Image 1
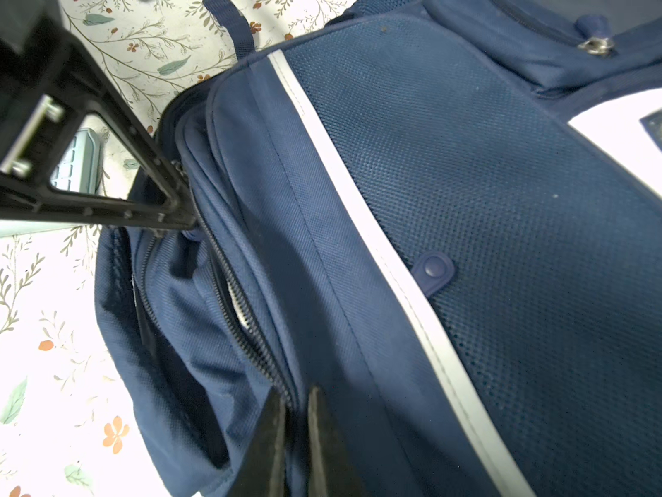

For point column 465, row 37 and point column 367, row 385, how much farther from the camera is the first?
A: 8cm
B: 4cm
A
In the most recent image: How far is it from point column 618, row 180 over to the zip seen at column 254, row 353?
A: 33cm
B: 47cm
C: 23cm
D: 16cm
D
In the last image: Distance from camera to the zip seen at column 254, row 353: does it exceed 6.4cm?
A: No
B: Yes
B
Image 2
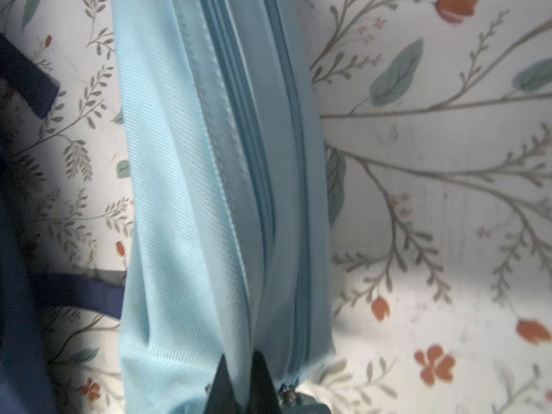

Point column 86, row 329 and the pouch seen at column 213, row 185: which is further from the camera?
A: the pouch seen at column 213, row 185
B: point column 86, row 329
B
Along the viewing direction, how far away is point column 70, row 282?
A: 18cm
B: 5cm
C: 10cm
A
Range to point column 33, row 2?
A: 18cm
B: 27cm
A
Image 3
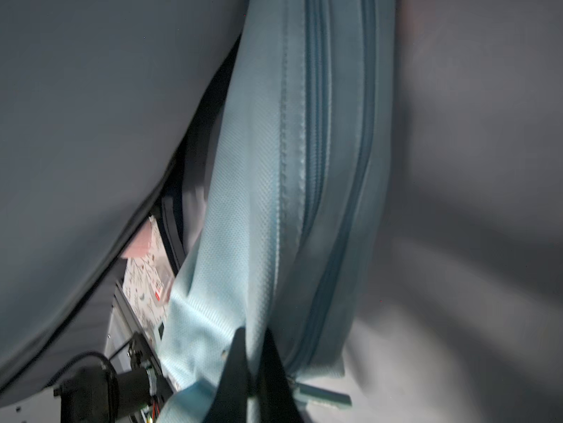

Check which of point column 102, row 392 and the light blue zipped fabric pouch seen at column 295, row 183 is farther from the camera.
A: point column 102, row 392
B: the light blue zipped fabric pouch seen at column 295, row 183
A
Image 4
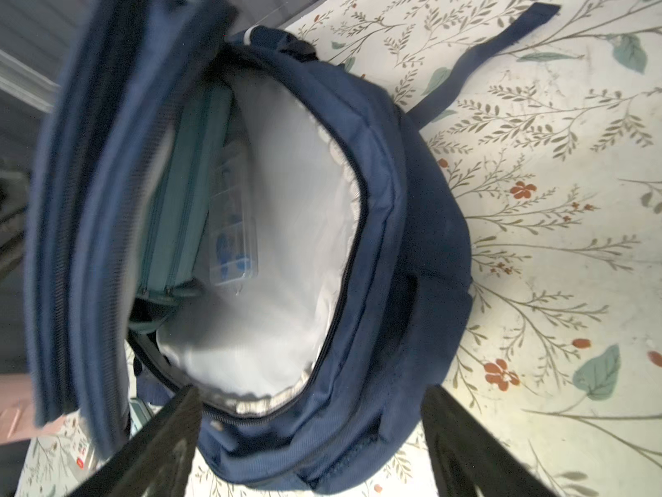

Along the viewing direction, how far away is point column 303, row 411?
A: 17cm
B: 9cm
A
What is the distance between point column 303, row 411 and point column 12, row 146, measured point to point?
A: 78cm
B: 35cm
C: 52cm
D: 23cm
A
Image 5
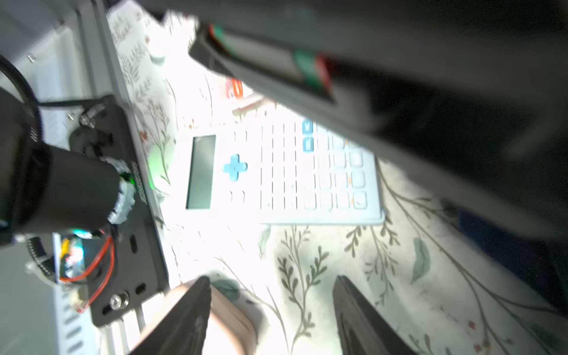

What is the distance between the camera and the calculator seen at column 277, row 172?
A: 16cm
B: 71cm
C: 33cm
A
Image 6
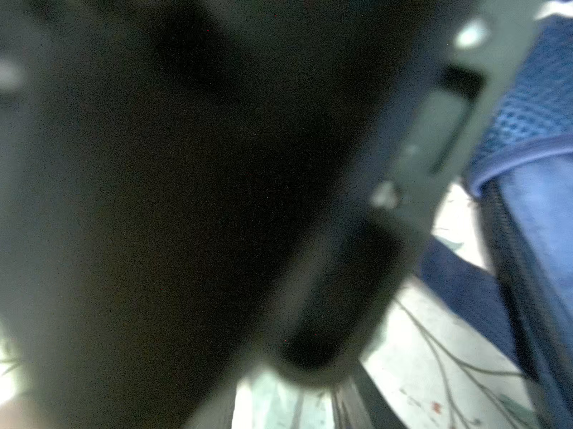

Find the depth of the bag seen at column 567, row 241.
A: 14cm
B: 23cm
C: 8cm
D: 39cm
C
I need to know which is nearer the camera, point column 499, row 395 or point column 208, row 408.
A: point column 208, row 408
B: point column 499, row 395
A
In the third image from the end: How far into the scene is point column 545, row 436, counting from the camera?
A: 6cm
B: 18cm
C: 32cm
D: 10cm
B
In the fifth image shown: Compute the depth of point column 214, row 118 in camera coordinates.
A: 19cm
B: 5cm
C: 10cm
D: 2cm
A
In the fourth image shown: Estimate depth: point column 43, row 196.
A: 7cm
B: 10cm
B
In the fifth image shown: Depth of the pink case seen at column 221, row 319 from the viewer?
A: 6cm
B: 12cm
B
